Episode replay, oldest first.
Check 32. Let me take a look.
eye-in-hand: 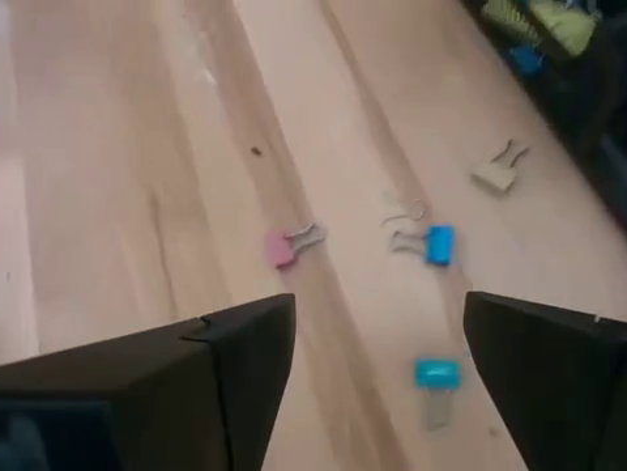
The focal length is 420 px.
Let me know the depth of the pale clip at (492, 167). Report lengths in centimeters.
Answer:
16.9 centimeters.
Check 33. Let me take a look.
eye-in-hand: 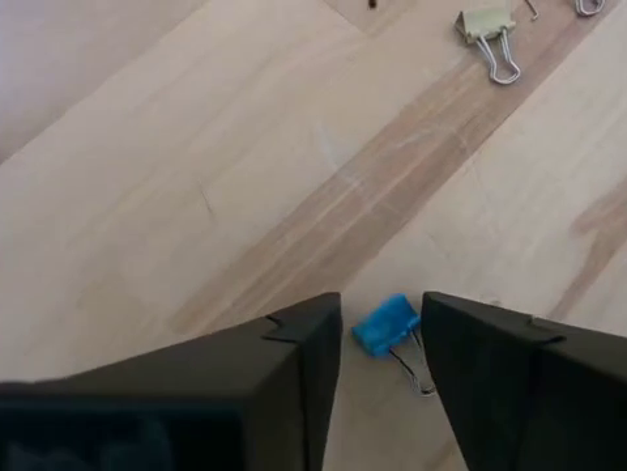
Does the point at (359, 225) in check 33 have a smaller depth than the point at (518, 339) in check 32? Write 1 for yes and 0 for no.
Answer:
0
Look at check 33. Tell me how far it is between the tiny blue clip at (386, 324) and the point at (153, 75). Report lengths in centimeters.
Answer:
9.1 centimeters.
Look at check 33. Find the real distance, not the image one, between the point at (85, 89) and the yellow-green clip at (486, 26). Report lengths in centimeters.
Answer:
11.3 centimeters.
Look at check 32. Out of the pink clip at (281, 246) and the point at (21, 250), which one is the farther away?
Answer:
The point at (21, 250).
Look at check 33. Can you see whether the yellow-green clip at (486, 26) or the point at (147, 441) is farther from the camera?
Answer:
The yellow-green clip at (486, 26).
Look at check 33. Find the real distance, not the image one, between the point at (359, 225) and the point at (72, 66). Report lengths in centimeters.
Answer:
9.0 centimeters.
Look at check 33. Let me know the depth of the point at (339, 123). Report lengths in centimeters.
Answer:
11.3 centimeters.
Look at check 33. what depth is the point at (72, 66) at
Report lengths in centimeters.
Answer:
11.9 centimeters.
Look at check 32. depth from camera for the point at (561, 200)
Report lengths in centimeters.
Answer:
15.9 centimeters.
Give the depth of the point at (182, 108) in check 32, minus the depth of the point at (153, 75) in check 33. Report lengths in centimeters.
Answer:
10.3 centimeters.
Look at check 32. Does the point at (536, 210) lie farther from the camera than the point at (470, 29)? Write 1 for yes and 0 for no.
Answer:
0
